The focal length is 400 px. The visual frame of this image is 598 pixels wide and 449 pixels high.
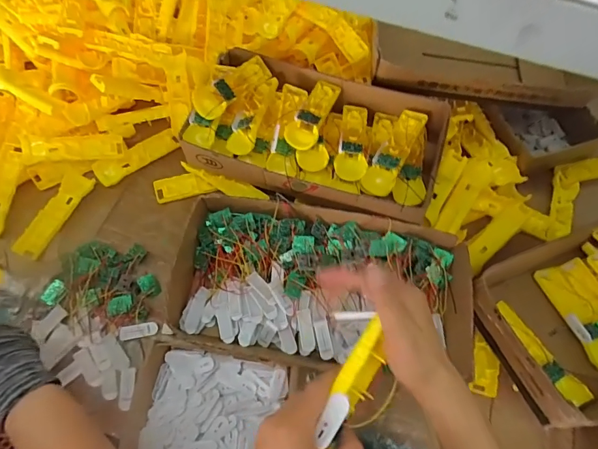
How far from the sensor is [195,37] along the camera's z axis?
0.797 metres

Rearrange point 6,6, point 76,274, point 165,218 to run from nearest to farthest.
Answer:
1. point 76,274
2. point 165,218
3. point 6,6

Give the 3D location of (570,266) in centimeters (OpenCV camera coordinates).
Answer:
(43.9, 6.8, 64.9)

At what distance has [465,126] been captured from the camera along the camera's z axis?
30.35 inches

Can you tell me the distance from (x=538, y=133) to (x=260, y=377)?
69.3 centimetres

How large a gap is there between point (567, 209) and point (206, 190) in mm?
643

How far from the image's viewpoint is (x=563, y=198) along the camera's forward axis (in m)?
0.722

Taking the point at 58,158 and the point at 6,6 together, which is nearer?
the point at 58,158

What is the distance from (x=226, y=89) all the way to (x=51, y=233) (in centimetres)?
36.8

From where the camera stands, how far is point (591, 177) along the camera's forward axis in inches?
29.14

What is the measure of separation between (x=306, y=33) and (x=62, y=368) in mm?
727

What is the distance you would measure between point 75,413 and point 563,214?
2.609 feet

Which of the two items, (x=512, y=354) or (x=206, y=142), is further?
(x=206, y=142)

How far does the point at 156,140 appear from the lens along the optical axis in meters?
0.738

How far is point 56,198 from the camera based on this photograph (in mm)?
661

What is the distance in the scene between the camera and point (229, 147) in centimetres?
63.9

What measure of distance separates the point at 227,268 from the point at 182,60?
0.407 metres

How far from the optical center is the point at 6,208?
65.3cm

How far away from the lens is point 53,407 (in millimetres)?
411

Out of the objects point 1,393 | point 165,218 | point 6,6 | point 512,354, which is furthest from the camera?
point 6,6

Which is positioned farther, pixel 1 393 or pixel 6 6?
pixel 6 6

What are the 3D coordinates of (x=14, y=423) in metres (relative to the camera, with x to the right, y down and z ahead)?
(-0.280, 0.195, 0.392)

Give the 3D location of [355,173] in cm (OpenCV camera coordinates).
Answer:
(8.9, -7.9, 62.5)
